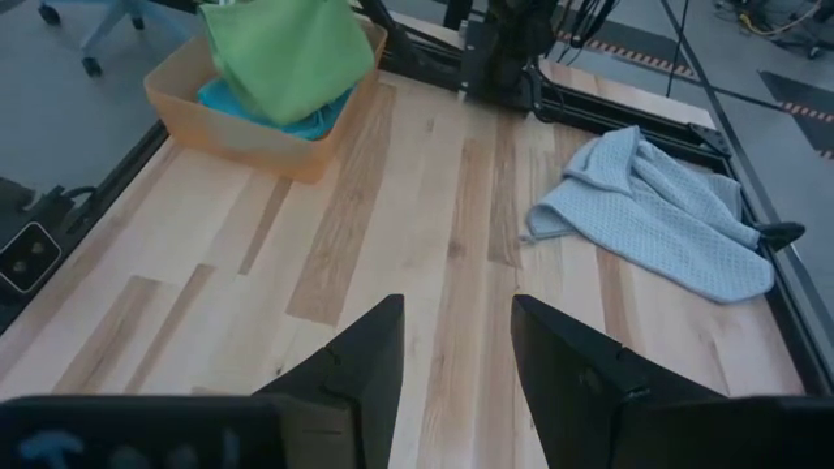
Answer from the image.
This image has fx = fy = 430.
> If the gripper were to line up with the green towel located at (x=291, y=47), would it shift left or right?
My answer: left.
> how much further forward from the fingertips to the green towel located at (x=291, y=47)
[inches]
Still 14.8 in.
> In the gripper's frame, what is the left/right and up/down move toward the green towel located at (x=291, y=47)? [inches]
You'd move 5.6 in to the left and 3.4 in up.
